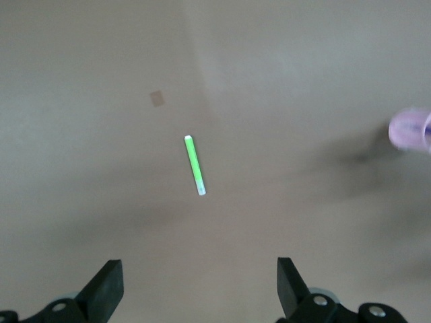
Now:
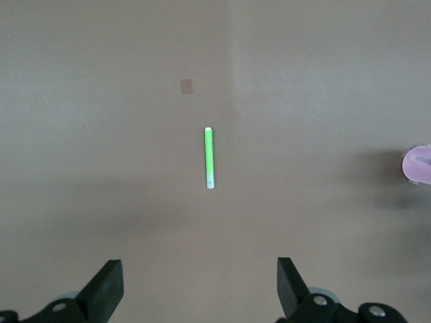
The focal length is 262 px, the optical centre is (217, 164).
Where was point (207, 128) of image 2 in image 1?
[186, 137]
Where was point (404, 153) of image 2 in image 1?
[390, 121]
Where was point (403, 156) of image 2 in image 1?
[389, 124]
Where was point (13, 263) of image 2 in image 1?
[29, 302]
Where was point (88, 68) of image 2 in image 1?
[54, 101]
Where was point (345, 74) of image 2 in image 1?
[315, 53]
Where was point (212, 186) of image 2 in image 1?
[204, 192]
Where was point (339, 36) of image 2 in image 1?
[303, 14]
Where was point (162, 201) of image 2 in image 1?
[158, 216]
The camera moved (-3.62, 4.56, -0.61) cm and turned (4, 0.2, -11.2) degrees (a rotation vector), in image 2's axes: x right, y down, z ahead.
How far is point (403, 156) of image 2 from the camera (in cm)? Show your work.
In image 1: (389, 124)
Lens distortion: small
Without the rotation = (389, 124) rotated by (-4, -0.2, 11.2) degrees = (390, 176)
Parallax in y = 176 - 156 = 20 px
Pixels from centre = 176 - 164 = 12 px
Depth = (focal length * move down - pixels from centre * move ahead) / parallax = (262 * 4.56 - 12 * (-0.61)) / 20 = (1194.72 - (-7.32)) / 20 = 1202.04 / 20 = 60.1 cm
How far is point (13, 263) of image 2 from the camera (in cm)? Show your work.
In image 1: (29, 302)
Lens distortion: small
Without the rotation = (29, 302) rotated by (-4, -0.2, 11.2) degrees = (-5, 285)
Parallax in y = 285 - 263 = 22 px
Pixels from centre = 285 - 164 = 121 px
Depth = (focal length * move down - pixels from centre * move ahead) / parallax = (262 * 4.56 - 121 * (-0.61)) / 22 = (1194.72 - (-73.81)) / 22 = 1268.53 / 22 = 57.7 cm
